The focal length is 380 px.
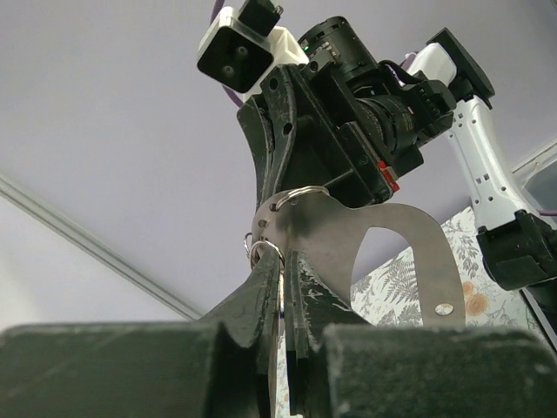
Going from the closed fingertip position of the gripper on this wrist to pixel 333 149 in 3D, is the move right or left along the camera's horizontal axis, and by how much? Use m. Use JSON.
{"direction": "right", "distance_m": 0.028}

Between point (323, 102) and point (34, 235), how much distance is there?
0.90m

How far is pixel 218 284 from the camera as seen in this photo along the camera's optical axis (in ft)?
3.19

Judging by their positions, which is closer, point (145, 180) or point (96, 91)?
point (96, 91)

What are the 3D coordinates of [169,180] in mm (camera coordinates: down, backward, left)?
(-62, -834, 239)

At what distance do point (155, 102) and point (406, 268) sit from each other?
1.990ft

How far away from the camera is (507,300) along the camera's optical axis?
53.0 centimetres

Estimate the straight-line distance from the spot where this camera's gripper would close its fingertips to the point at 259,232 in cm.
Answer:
3.1

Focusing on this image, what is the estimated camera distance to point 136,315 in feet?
3.04

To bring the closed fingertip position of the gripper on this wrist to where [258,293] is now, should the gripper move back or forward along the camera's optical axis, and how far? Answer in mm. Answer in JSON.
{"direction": "back", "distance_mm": 53}

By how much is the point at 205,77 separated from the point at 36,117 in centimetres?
39.1

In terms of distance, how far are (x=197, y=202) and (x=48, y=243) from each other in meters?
0.38

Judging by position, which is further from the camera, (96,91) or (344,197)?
(96,91)

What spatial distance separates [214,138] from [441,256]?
2.162 ft

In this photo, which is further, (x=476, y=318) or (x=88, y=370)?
(x=476, y=318)

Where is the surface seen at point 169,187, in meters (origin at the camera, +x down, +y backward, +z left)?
(-0.047, -0.845, 0.242)

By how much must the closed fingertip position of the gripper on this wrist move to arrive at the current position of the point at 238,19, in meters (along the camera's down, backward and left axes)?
(-0.137, -0.082, 0.028)

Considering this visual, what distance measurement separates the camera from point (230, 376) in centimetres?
4.4

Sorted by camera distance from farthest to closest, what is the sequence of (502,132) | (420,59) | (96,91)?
(96,91)
(502,132)
(420,59)

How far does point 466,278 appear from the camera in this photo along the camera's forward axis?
2.028 feet

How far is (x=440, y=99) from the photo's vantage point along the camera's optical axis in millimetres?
319

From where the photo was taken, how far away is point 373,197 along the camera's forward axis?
207mm

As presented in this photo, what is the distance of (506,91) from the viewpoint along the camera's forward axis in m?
0.64

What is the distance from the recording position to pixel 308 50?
286mm

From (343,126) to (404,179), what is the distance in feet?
1.92

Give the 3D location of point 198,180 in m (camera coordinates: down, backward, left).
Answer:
(-0.061, -0.824, 0.172)

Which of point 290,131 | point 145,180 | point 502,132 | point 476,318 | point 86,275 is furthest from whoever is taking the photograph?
point 86,275
